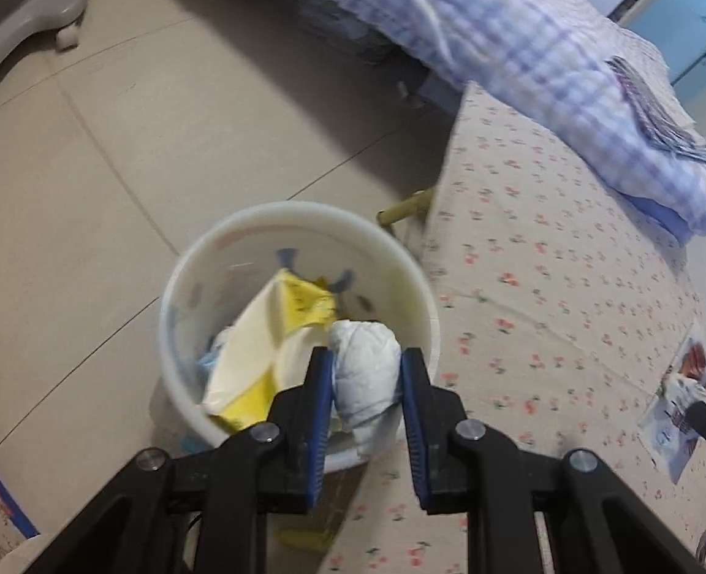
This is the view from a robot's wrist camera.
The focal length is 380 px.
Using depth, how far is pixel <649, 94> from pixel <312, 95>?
It's about 67.4 cm.
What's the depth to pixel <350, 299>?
Maybe 35.2 cm.
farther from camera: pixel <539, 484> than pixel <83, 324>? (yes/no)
no
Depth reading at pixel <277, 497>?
Pixel <277, 497> sits about 6.3 cm away.
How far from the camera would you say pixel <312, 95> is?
74.7 cm from the camera.
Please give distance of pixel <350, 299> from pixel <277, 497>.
The distance is about 29.1 cm.
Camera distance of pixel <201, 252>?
About 24.0 cm.
